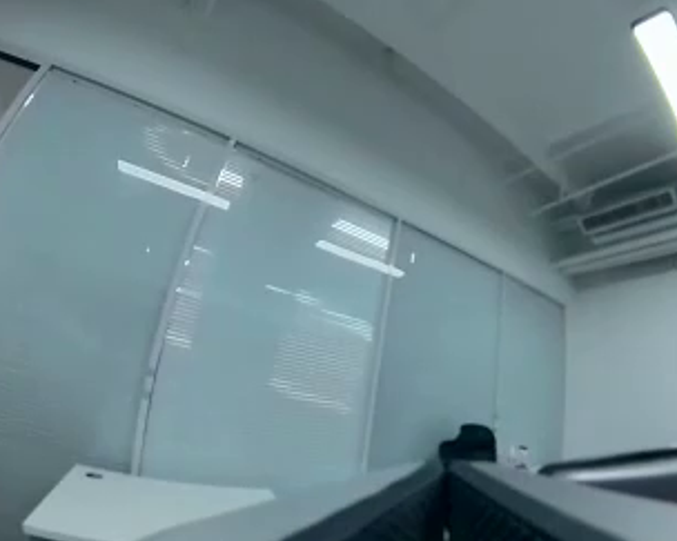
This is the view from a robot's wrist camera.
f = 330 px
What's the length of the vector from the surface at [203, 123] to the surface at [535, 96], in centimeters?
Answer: Approx. 247.5 cm.
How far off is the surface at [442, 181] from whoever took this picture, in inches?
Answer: Approx. 107.9 in.
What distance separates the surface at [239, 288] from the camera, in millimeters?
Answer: Approx. 1880 mm.
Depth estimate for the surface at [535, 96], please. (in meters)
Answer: Approx. 2.318 m.
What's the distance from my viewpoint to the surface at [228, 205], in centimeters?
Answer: Approx. 195.2 cm.
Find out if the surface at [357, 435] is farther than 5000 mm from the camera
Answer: No.
